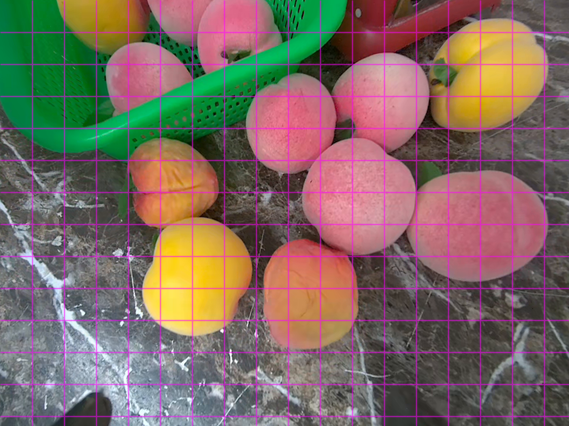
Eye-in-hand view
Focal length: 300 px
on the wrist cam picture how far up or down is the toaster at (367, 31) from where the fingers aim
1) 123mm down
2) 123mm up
2
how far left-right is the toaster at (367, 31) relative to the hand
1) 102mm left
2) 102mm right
2
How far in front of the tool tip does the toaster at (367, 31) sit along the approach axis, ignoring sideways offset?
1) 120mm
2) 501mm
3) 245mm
3
